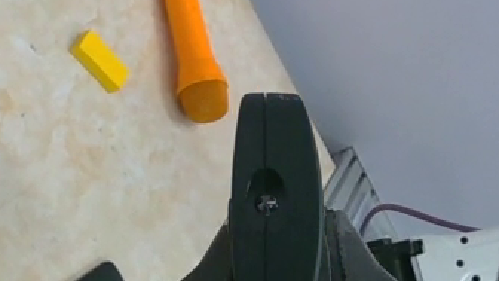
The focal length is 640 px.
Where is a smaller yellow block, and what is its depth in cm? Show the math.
Location: (98, 61)
Edge pixels: (79, 38), (123, 86)
Apparent size = √((123 − 79)² + (86 − 38)²) = 65 px
Real size ≈ 5.3 cm
Depth = focal length × real size ÷ apparent size = 640 × 5.3 ÷ 65 = 52.2 cm
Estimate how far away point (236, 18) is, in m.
0.778
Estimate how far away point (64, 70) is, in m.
0.509
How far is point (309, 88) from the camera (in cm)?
91.2
